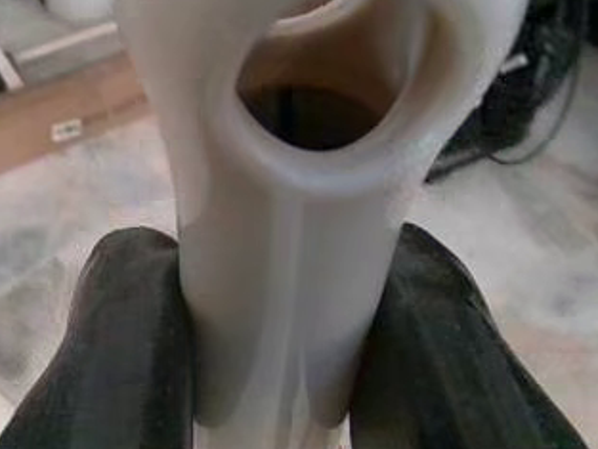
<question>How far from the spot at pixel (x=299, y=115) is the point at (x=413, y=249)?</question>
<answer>Around 1.0 inches, point to point.</answer>
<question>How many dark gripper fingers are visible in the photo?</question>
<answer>There are two dark gripper fingers visible.</answer>
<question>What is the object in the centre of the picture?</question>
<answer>It is a smooth, whitish object with a rounded opening near its top.</answer>
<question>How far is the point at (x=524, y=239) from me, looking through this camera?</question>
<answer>I'd say 46.6 inches.</answer>
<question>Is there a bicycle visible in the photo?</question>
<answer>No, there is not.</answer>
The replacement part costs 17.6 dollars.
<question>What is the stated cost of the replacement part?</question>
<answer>The replacement part costs 17.6 dollars.</answer>
